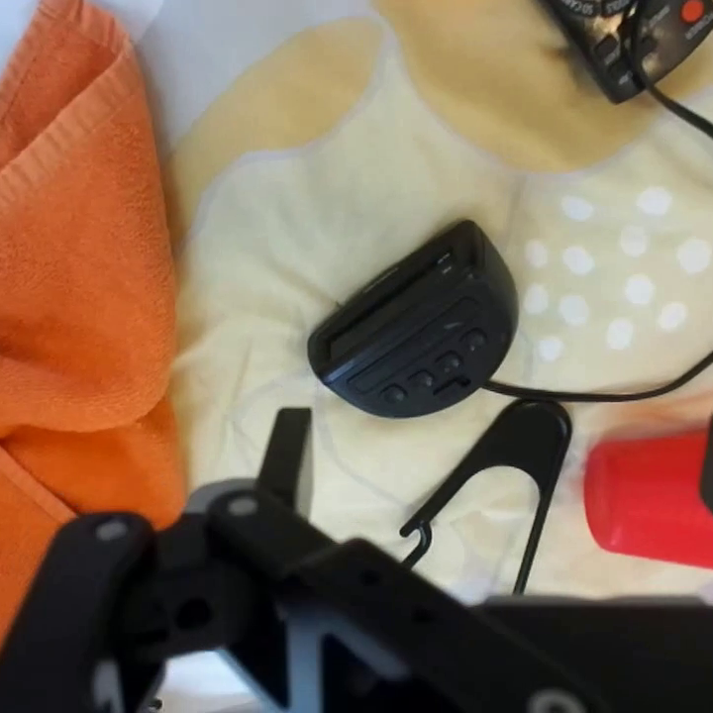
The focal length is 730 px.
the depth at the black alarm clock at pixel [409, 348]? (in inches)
12.7
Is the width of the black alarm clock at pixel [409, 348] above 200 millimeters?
no
